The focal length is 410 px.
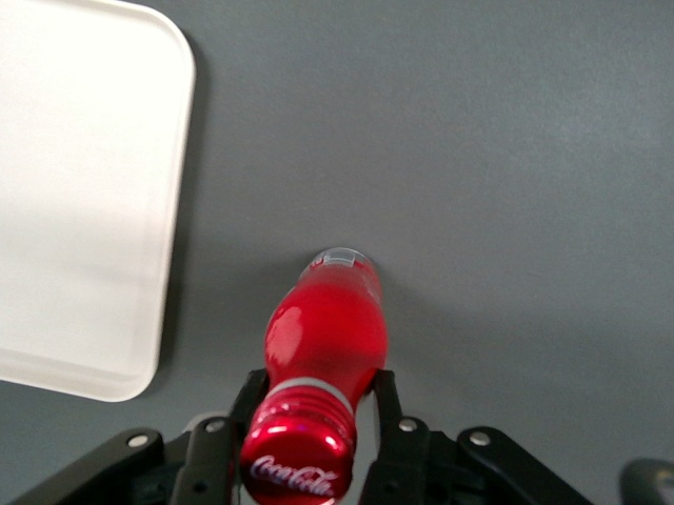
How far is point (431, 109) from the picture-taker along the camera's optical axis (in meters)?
0.27

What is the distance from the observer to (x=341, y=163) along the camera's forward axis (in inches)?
10.84

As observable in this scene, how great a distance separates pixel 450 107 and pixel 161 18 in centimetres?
19.4

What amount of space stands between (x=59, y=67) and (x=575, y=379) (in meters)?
0.42

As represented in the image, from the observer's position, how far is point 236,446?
10.9cm

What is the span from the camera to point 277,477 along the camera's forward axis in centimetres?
10.9

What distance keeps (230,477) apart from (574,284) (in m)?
0.27

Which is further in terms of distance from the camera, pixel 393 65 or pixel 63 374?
pixel 63 374

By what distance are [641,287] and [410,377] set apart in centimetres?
17.7

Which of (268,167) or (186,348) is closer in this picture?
(268,167)

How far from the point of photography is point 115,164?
0.28 meters

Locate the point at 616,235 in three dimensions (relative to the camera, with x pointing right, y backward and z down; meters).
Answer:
(0.191, -0.280, -0.013)

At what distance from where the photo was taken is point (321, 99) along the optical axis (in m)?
0.27

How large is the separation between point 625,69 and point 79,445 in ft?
1.57

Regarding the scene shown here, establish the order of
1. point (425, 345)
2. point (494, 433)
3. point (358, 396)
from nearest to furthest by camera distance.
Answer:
1. point (494, 433)
2. point (358, 396)
3. point (425, 345)

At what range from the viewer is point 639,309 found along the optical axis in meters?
0.29

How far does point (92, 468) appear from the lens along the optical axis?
3.58 inches

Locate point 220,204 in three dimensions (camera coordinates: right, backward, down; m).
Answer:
(-0.084, -0.282, -0.034)

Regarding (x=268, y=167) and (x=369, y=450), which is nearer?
(x=268, y=167)

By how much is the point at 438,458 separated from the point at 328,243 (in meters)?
0.20

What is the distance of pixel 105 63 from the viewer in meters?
0.26

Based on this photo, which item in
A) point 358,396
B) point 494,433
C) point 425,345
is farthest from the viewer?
point 425,345

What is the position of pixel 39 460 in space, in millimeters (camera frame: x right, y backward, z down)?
(-241, -321, 166)
